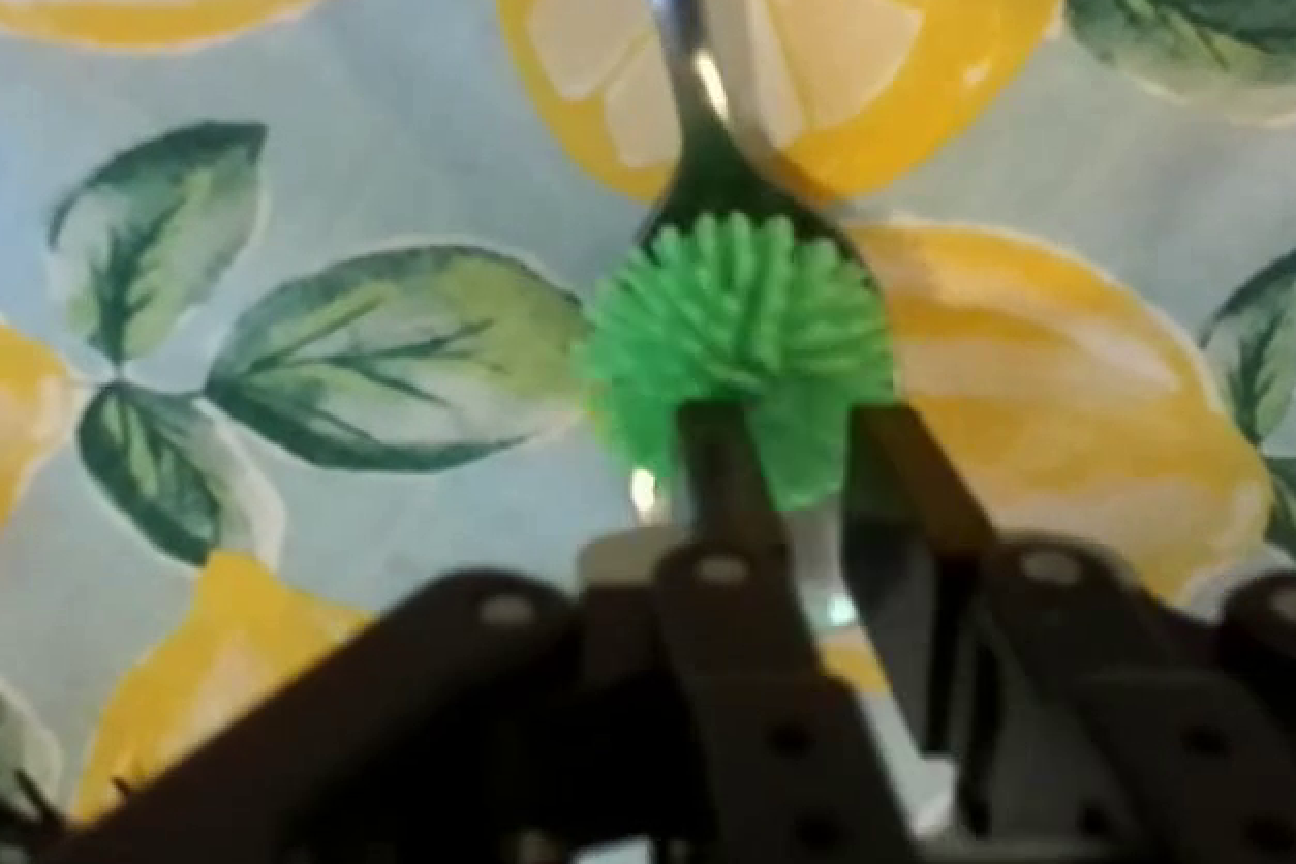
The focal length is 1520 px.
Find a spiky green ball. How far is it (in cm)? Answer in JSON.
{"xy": [736, 315], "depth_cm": 18.1}
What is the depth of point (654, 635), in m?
0.125
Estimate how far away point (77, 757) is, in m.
0.236
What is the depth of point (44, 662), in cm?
23.0
